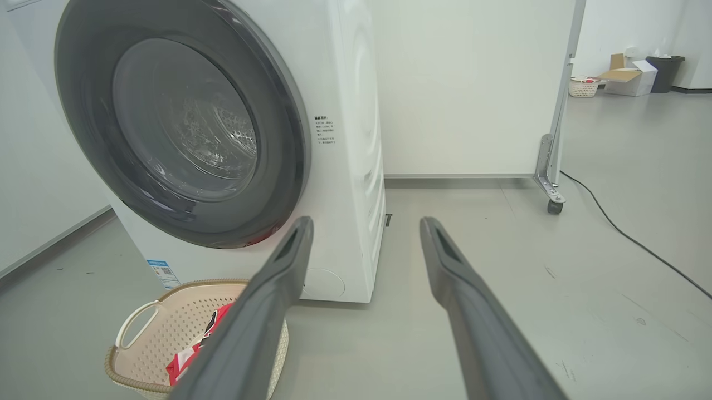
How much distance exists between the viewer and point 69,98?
429mm

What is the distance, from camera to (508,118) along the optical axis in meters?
0.999

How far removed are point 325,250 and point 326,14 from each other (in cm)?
41.7

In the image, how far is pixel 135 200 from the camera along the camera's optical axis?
1.697 ft

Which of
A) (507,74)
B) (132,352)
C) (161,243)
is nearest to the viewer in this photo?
(132,352)

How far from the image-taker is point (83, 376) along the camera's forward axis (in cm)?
57.1

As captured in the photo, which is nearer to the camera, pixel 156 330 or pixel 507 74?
pixel 156 330

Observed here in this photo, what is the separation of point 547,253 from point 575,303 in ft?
0.616

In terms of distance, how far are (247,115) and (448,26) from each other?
2.465 feet

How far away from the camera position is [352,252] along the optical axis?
58.3 cm

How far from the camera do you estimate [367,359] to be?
55.6 cm

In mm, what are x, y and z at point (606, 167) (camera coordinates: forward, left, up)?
(1184, -1100, 147)

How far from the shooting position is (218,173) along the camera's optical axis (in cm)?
55.8

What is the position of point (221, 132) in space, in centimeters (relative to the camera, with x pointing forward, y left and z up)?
(51.9, 25.5, 12.8)

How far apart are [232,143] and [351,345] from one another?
49.4 cm

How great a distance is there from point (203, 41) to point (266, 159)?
181mm

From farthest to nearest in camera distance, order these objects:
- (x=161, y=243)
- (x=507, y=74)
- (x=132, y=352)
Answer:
(x=507, y=74)
(x=161, y=243)
(x=132, y=352)

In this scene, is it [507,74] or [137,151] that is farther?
[507,74]

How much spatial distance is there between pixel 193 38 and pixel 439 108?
0.836 m

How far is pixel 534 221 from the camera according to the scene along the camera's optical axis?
0.924m

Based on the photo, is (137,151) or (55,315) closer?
(137,151)

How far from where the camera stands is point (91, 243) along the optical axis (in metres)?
1.146

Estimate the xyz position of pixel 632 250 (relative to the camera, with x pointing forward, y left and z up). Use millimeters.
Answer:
(732, -778, -141)
